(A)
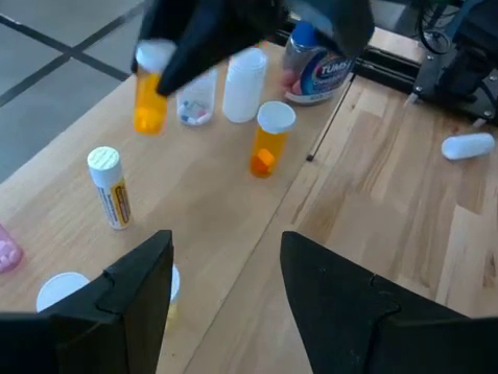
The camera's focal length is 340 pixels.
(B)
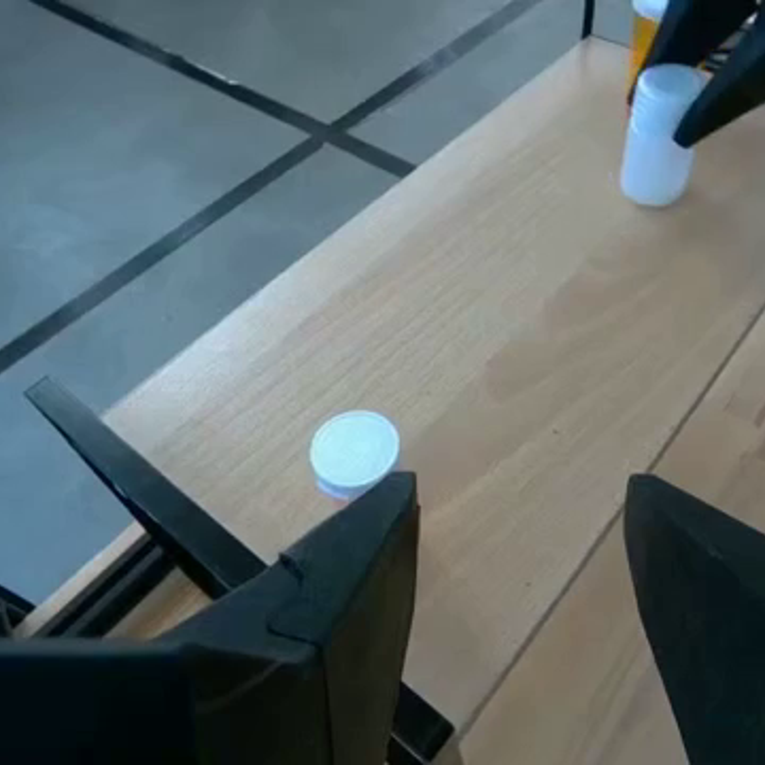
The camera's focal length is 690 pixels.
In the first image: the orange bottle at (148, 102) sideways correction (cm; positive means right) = -4.7
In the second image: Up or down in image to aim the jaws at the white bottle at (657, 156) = up
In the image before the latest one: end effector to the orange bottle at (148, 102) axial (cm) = 13.9
